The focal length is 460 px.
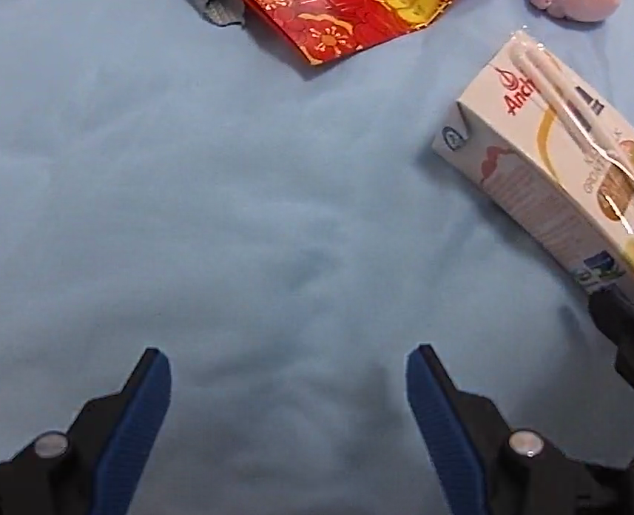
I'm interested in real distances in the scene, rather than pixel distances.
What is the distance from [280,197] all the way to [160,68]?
0.293ft

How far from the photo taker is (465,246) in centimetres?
16.6

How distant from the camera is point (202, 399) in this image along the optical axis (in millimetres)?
146

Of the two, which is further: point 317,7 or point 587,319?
point 317,7

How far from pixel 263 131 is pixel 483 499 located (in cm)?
15.4

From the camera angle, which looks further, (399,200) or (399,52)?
(399,52)

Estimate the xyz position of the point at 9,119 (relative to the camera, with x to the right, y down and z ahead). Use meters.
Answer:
(-0.152, -0.068, 0.179)

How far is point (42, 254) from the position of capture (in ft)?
0.522

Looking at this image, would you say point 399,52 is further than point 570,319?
Yes

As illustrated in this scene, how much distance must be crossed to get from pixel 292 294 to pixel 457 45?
14.6cm

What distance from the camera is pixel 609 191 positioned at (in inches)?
5.19

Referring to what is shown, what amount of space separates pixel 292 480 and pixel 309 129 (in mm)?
133

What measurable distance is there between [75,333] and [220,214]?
0.072 meters

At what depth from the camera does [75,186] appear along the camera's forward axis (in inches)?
6.65

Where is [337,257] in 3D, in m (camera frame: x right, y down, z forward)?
(0.007, 0.000, 0.163)

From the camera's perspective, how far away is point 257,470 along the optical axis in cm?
13.9

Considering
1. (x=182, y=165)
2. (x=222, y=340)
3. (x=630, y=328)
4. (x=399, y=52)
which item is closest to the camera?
(x=630, y=328)

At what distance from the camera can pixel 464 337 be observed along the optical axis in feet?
0.509

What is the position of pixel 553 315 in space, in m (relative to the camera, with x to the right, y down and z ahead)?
(0.092, 0.023, 0.158)

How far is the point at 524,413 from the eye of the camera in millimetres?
146

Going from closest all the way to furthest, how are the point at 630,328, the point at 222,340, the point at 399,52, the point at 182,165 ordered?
1. the point at 630,328
2. the point at 222,340
3. the point at 182,165
4. the point at 399,52

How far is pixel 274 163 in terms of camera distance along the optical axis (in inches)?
6.85
